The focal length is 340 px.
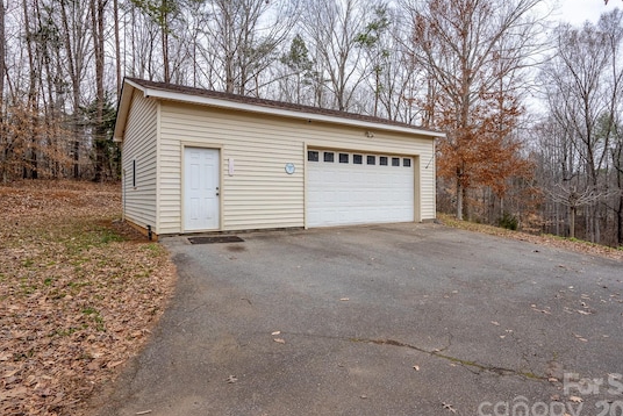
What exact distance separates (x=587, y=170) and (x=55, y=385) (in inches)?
997

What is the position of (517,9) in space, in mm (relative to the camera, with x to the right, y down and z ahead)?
(8518, -8207, 13684)

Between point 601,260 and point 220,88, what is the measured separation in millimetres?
19135

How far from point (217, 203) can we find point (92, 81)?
17.7 metres

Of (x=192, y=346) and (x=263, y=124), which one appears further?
(x=263, y=124)

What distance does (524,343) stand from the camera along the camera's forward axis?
3.02m

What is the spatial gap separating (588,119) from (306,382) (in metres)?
22.0

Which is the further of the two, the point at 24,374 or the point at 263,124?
the point at 263,124

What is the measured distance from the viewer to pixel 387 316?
3593mm

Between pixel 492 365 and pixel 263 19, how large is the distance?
1946cm

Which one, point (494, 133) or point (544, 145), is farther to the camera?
point (544, 145)

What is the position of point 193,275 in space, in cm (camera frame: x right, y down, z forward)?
(-171, 97, 495)

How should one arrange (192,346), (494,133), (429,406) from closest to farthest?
(429,406)
(192,346)
(494,133)

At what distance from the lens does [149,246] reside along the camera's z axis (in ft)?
21.7

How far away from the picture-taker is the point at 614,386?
2.38m

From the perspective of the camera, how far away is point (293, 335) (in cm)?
316

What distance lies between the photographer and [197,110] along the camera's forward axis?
7603 millimetres

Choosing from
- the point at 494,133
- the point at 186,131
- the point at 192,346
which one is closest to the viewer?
the point at 192,346

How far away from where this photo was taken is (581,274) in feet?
18.0

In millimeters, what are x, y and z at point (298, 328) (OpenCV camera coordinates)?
(-130, 1145, 3304)

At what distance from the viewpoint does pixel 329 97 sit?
72.3 ft

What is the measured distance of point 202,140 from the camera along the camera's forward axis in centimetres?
770

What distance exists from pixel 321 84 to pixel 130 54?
11.9m
